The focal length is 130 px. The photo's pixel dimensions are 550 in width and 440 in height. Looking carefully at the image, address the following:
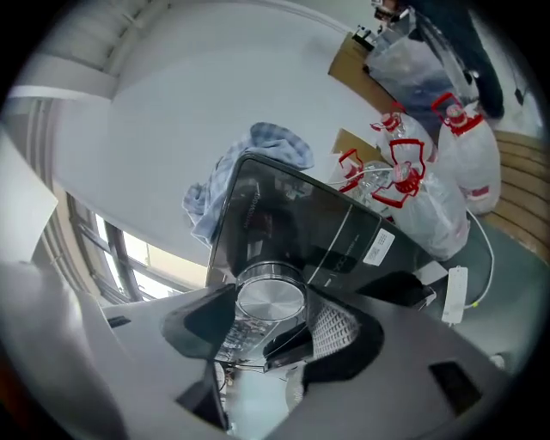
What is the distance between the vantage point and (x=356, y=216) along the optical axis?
10.6 cm

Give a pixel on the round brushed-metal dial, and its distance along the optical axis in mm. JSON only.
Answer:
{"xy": [270, 296], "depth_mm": 100}

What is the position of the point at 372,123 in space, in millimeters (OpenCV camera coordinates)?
(700, -691, 652)

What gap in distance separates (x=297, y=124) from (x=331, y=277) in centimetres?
82.7

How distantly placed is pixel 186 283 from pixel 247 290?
199.1 centimetres

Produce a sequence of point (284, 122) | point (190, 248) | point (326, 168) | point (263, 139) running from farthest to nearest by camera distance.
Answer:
point (190, 248) > point (326, 168) > point (284, 122) > point (263, 139)

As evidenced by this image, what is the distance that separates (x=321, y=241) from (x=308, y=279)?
51 millimetres

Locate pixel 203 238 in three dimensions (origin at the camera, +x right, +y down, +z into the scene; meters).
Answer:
(-0.058, 0.015, 0.099)

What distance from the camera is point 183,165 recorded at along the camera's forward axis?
68.1cm

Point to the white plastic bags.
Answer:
(468, 168)

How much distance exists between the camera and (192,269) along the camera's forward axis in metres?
1.391

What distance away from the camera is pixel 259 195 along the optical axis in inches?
3.89

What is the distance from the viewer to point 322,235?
11.0 cm

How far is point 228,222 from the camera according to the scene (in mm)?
104

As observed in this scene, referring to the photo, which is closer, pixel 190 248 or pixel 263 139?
pixel 263 139

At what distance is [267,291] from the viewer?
0.100m

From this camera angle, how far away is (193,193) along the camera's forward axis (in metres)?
0.191

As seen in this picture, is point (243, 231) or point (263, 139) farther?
point (263, 139)

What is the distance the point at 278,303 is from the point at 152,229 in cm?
121.7
